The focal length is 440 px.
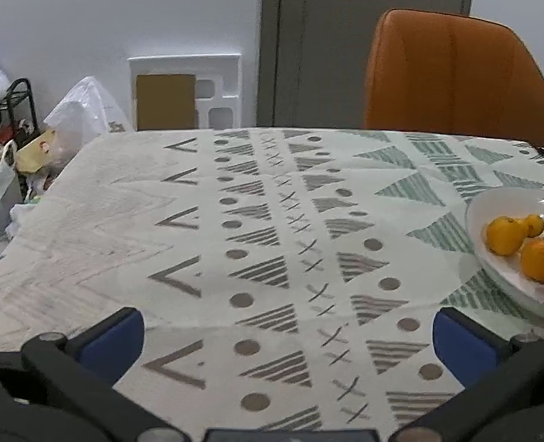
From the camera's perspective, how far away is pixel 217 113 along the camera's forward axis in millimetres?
1774

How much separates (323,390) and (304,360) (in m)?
0.03

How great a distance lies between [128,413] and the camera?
6.7 cm

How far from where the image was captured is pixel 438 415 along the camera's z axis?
66 mm

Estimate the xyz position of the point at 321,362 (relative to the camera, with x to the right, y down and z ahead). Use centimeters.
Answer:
(3.4, 9.9, 29.5)

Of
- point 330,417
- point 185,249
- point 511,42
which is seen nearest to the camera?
point 330,417

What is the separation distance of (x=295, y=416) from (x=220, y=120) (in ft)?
5.37

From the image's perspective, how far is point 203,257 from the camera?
1.210ft

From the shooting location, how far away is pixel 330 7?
1.59 m

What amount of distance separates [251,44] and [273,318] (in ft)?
5.05

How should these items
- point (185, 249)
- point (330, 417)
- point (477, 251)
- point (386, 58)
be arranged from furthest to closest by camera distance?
point (386, 58) → point (185, 249) → point (477, 251) → point (330, 417)

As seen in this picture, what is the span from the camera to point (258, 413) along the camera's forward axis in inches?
10.20

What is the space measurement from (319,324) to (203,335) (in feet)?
0.28

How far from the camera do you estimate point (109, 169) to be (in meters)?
0.51

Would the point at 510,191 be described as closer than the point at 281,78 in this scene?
Yes

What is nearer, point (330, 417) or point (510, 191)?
point (330, 417)

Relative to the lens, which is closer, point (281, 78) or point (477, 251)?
point (477, 251)

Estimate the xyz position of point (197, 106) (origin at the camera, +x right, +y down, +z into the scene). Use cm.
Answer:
(-30.6, -46.6, 174.5)

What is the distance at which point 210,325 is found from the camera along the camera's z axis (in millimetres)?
319

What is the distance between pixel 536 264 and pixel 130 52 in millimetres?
1679

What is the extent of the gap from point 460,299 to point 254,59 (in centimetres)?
154.4

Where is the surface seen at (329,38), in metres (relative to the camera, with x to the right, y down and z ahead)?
(0.228, -0.735, 1.659)

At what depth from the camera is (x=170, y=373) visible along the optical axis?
28.0 centimetres
